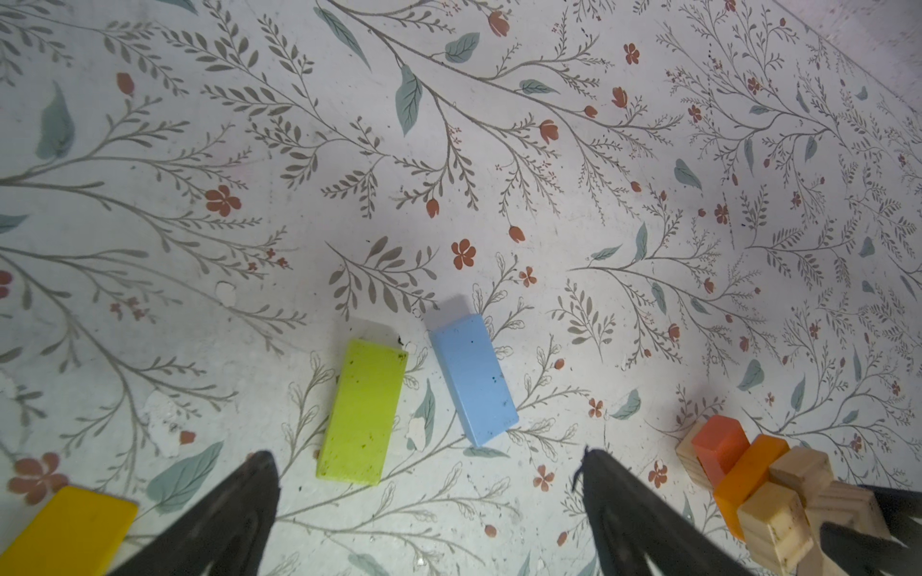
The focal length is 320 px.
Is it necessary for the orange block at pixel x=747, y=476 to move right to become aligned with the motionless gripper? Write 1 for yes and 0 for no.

0

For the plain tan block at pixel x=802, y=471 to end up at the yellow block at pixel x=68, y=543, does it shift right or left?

Left

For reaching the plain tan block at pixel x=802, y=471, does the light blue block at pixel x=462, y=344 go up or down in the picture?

Down

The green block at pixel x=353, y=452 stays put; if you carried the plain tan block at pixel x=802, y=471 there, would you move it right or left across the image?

Left

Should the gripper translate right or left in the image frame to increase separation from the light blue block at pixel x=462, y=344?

Left

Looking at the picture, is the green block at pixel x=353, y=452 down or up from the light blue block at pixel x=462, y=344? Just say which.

Down

